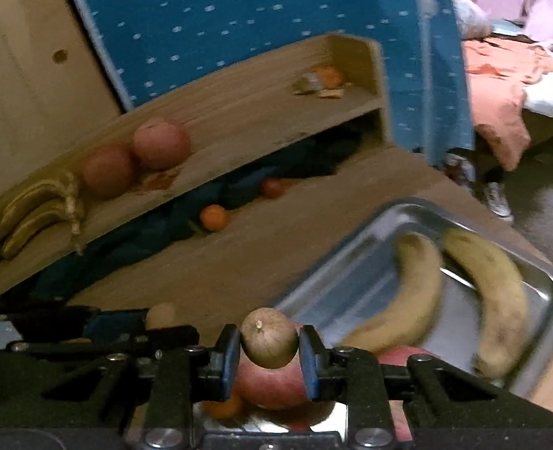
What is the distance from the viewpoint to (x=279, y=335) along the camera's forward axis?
13.8 cm

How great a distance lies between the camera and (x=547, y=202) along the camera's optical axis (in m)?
1.170

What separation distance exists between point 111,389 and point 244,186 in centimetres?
36.1

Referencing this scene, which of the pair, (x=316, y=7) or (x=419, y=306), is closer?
(x=419, y=306)

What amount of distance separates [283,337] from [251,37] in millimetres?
414

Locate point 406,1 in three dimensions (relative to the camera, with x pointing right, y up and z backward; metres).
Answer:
(0.178, 0.309, -0.399)

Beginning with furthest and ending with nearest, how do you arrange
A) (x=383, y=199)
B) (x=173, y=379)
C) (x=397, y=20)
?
1. (x=397, y=20)
2. (x=383, y=199)
3. (x=173, y=379)

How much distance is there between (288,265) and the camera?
0.344m

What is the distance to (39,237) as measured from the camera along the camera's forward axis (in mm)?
392

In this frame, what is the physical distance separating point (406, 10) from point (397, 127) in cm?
20.1

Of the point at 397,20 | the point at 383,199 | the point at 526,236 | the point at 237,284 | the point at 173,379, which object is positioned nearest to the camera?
the point at 173,379

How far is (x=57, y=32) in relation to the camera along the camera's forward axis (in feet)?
1.066

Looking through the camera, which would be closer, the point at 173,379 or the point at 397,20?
the point at 173,379

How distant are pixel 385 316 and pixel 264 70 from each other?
1.150 feet

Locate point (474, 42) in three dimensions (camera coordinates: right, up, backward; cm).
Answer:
(108.4, 102.0, -155.7)

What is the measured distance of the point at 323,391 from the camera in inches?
3.71

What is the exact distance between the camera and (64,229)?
1.265 ft

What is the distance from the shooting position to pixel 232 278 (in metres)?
0.350

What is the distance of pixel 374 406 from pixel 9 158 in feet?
1.709

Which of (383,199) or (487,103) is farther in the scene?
(487,103)

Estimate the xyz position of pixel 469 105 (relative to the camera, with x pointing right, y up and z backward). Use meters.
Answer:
(0.318, 0.200, -0.505)

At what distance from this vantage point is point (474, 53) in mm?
1411

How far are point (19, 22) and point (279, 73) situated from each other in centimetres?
35.2
